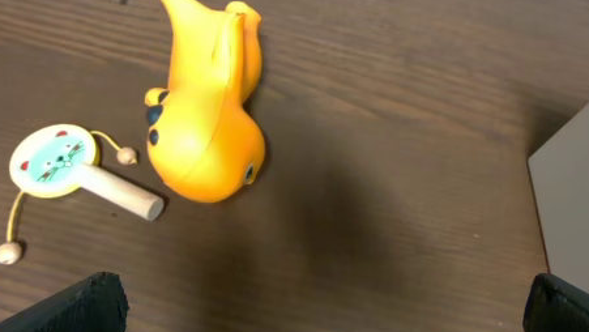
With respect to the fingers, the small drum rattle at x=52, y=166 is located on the left.
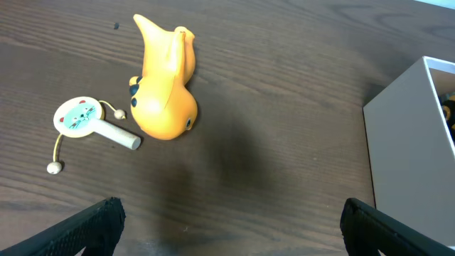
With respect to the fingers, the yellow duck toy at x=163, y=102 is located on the left.
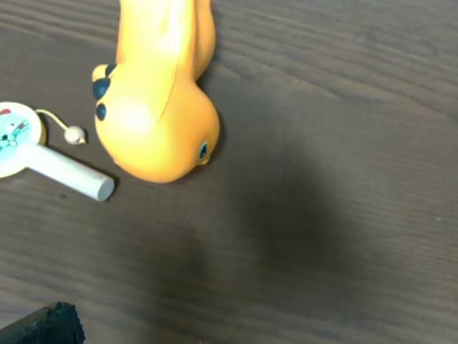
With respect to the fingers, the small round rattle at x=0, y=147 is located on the left.
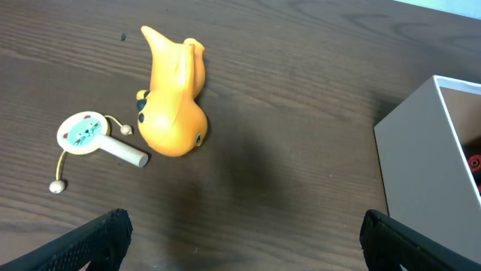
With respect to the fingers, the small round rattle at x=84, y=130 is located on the left.
